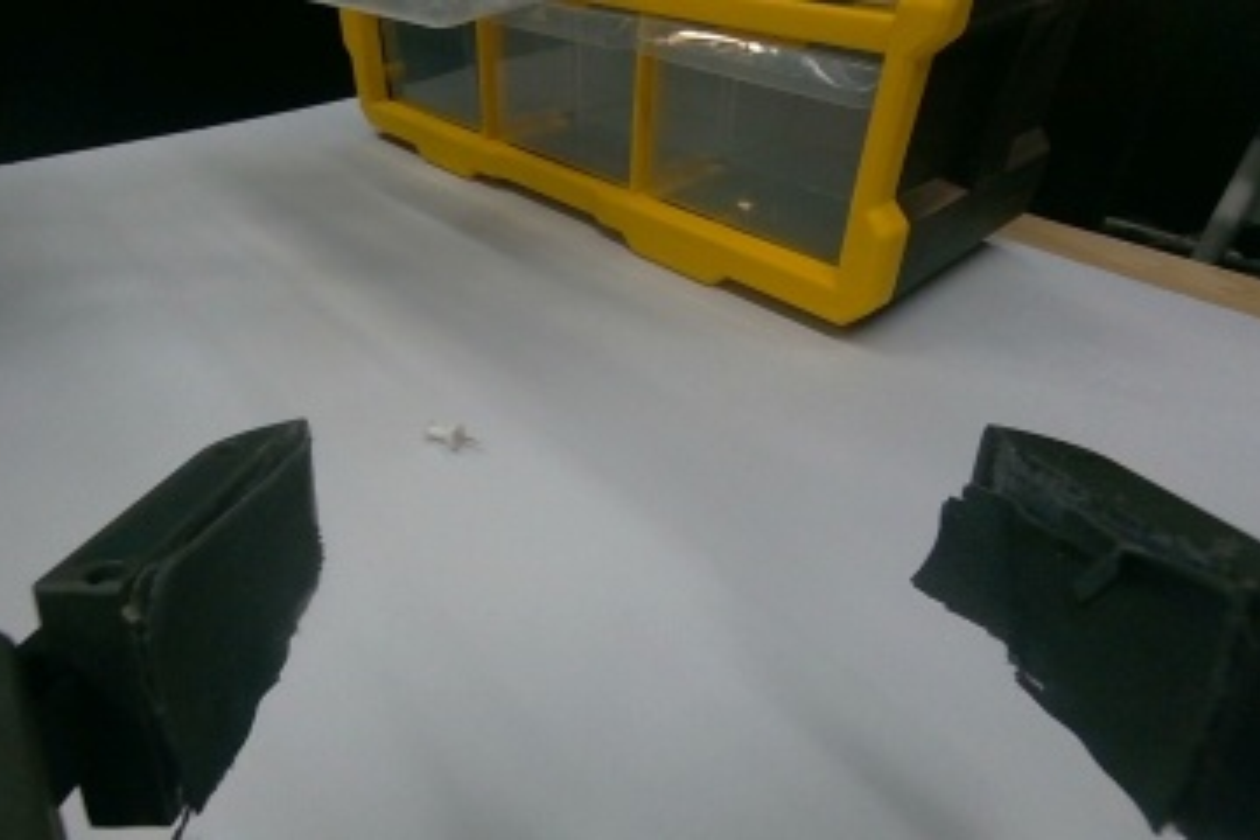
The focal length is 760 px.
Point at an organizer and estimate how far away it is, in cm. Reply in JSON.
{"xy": [799, 145], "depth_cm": 30.1}
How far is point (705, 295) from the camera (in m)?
0.347
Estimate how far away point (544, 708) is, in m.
0.185
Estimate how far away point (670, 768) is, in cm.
17.2
